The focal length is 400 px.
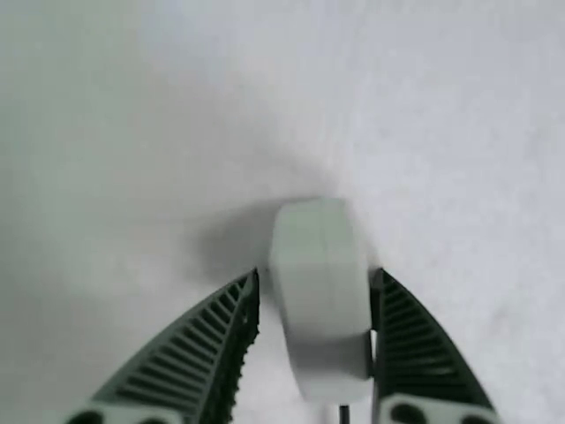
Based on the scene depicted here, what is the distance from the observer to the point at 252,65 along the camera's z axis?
0.111 meters

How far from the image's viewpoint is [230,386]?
95 mm

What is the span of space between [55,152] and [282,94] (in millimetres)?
71

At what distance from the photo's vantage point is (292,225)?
11.1 centimetres

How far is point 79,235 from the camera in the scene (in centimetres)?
13.3

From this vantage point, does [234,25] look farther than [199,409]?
Yes

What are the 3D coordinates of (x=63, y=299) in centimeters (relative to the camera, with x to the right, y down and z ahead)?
(-7.5, 3.3, 14.3)

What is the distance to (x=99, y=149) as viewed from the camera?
12.1 centimetres

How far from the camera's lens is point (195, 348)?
9.4cm

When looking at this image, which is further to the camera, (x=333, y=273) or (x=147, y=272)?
(x=147, y=272)

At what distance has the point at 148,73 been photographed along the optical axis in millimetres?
113

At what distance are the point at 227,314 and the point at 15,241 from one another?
8.0cm

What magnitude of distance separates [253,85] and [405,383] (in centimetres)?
8.4

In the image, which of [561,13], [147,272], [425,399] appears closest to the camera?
[425,399]

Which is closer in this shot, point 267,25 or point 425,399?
point 425,399

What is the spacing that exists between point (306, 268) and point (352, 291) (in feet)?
0.042

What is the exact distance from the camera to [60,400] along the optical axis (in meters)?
0.159

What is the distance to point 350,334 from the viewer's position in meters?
0.104

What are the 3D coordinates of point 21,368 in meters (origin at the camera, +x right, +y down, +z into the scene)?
(-0.097, 0.062, 0.154)

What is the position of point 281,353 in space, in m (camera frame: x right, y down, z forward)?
(0.003, 0.053, 0.146)

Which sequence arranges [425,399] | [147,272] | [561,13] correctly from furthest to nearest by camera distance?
[147,272], [561,13], [425,399]

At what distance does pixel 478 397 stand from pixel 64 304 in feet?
0.433
